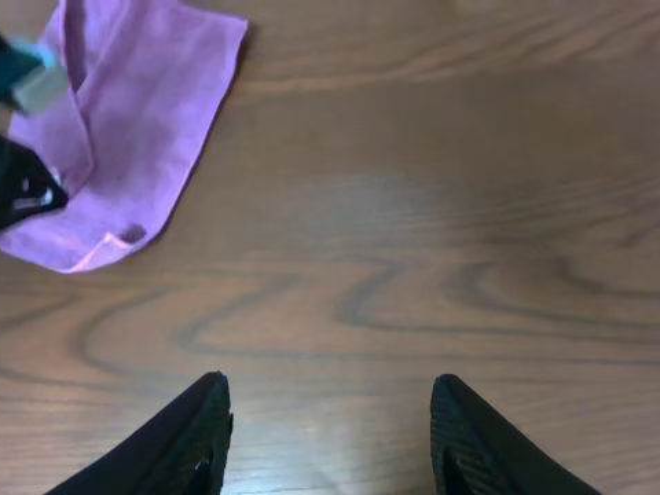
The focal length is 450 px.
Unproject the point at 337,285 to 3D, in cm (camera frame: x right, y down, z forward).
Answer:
(0.6, 3.1, 36.7)

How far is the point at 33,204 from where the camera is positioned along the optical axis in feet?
1.126

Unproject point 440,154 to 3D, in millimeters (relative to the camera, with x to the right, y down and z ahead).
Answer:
(96, -81, 389)

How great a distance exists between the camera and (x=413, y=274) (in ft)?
1.189

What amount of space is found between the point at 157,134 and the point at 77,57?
0.139m

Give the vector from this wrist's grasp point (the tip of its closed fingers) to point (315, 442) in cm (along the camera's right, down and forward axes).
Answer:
(-1.0, 11.2, 24.0)

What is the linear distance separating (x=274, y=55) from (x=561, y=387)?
0.386 m

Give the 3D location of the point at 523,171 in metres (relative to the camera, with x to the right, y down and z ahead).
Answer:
(0.163, -0.064, 0.376)

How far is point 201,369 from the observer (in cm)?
36.1

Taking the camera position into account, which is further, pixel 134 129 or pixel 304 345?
pixel 134 129

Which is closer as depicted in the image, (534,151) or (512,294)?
(512,294)

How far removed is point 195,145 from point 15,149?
0.163 m

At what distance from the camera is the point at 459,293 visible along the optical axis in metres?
0.353

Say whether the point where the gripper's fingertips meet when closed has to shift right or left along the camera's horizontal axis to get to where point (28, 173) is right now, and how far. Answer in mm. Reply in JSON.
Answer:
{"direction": "left", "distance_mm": 196}

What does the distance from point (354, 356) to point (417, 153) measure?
0.600 ft

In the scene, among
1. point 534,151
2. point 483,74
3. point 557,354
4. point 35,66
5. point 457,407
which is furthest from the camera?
point 483,74

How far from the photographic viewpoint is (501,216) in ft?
1.205

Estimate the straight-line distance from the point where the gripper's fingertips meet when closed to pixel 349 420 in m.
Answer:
0.260

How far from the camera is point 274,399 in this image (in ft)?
1.140

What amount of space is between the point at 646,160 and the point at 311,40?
1.046 ft

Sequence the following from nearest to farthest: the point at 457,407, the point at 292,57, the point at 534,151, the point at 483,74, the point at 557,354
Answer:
1. the point at 457,407
2. the point at 557,354
3. the point at 534,151
4. the point at 483,74
5. the point at 292,57

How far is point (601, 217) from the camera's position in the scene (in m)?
0.357

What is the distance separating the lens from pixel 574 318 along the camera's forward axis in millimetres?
338

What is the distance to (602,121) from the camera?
1.248ft

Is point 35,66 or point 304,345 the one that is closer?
point 35,66

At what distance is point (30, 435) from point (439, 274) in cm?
35.9

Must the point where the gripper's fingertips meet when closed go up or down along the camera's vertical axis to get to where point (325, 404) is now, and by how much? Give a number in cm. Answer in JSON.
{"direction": "down", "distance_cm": 8.6}
